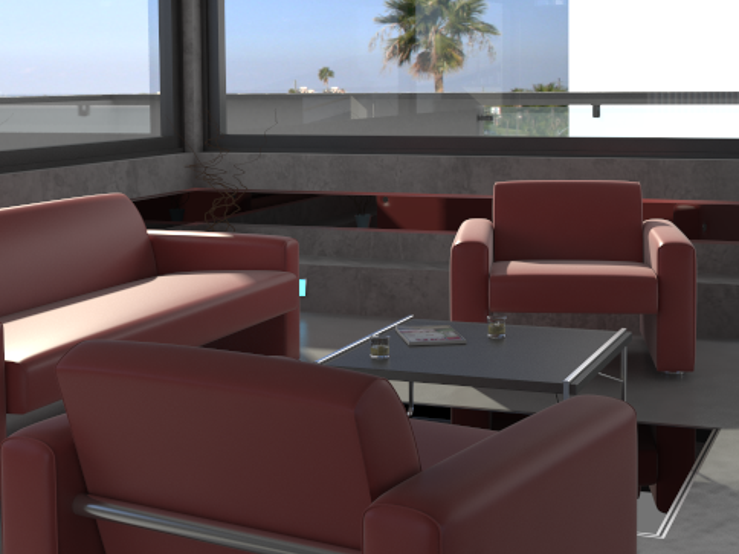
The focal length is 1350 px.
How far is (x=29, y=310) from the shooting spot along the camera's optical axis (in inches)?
227

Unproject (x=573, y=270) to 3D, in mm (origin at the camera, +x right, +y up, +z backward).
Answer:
(987, 32, -6578)

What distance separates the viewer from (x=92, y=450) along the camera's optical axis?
3.08 meters

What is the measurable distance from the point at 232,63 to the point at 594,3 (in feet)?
8.21

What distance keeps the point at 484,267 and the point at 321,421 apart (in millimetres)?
3996

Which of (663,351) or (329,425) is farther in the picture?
(663,351)

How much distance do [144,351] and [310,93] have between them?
613 centimetres

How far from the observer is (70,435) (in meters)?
3.13

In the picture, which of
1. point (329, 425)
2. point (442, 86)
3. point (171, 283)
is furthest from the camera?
point (442, 86)

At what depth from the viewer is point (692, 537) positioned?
4373mm

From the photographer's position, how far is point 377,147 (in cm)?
876

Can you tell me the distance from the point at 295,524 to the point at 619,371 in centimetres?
416

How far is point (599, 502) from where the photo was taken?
10.4 feet

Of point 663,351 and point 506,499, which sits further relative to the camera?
point 663,351

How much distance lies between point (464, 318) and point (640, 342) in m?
1.32

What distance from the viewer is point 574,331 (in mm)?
5558

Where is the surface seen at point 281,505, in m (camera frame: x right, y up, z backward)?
(-0.18, -0.47, -2.84)

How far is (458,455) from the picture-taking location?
288cm

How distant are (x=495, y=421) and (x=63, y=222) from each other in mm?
2215

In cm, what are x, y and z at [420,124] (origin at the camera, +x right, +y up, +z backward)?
(33, 98, -868)

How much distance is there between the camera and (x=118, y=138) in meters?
8.48

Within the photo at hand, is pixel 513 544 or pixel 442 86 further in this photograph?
pixel 442 86

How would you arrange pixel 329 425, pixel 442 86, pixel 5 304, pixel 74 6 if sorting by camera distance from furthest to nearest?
pixel 442 86
pixel 74 6
pixel 5 304
pixel 329 425
